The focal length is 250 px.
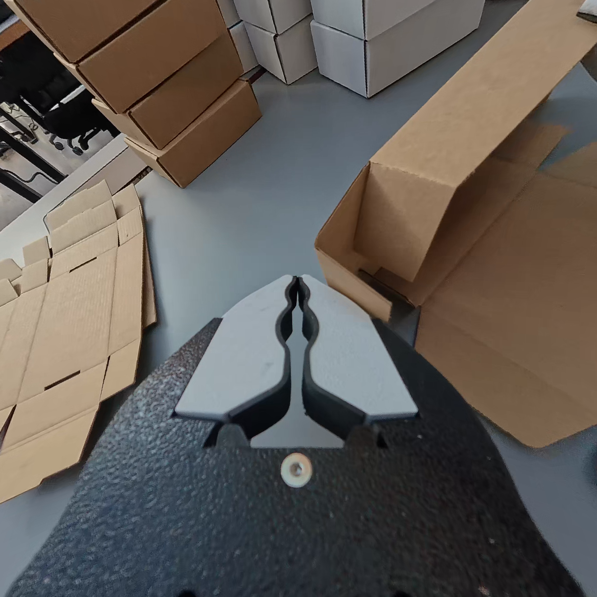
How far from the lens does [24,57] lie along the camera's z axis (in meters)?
1.028

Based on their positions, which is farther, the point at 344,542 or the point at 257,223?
the point at 257,223

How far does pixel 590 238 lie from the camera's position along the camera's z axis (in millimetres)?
163

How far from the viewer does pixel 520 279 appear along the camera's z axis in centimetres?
16.5

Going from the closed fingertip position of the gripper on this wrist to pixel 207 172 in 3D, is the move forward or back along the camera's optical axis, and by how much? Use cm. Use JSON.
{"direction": "forward", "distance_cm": 18.0}

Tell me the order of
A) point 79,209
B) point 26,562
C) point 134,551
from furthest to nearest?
point 79,209 → point 26,562 → point 134,551

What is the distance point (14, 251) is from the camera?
0.375 meters

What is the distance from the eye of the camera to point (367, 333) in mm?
87

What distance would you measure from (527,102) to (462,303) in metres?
0.109

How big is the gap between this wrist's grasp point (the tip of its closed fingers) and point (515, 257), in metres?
0.152

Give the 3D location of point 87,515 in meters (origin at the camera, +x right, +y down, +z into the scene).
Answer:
(-0.039, 0.040, 0.046)

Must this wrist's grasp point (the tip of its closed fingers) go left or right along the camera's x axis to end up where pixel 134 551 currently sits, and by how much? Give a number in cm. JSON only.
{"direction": "left", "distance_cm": 2.6}

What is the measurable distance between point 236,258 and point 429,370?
0.679 ft

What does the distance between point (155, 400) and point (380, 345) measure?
67mm

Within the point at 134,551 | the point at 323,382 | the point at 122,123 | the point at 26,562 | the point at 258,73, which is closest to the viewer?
the point at 134,551

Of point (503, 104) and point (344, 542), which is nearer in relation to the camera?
point (344, 542)

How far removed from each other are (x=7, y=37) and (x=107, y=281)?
4.611 feet

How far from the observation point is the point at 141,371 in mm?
219

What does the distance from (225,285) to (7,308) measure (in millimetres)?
294

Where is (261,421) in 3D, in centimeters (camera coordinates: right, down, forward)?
(-1.0, 3.5, 7.0)

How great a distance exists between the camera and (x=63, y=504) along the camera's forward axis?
0.614 ft

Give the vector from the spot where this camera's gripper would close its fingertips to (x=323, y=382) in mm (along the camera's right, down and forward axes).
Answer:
(7, 34, -73)

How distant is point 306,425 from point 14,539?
0.237 metres

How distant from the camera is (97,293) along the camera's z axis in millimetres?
272

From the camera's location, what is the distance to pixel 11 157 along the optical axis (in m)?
2.707

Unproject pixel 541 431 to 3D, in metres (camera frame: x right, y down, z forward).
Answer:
(0.127, 0.069, 0.131)
